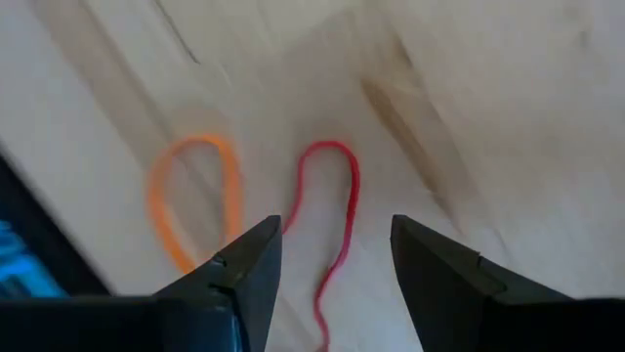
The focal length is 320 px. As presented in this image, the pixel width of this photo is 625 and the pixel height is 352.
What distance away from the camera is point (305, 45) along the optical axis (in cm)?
11.4

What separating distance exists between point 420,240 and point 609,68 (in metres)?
0.08

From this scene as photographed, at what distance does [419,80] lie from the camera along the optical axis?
0.11 m

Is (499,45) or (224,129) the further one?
(224,129)

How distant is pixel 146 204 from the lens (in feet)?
0.51

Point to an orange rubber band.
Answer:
(193,199)

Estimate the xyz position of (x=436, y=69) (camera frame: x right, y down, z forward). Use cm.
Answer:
(4.2, -3.6, 10.7)

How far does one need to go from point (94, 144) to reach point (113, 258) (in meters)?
0.06

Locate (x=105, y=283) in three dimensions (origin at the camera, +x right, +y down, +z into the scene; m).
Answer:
(-0.118, 0.061, 0.180)

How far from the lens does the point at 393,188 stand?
12.3 cm

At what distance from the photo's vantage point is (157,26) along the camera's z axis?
0.12 meters

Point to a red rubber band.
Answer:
(353, 200)

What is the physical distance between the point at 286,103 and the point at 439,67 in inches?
2.19

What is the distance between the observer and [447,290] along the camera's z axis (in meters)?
0.07

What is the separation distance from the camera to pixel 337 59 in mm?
113

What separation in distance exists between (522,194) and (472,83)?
4.4 cm

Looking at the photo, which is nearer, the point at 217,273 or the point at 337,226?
the point at 217,273

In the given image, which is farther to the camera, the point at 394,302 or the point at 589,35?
the point at 394,302

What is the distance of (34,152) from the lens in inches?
6.36
